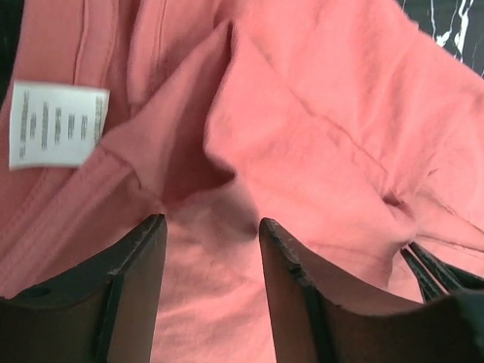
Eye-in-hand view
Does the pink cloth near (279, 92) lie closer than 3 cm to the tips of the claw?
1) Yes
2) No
2) No
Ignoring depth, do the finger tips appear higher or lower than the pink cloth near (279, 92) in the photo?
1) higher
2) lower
2) lower
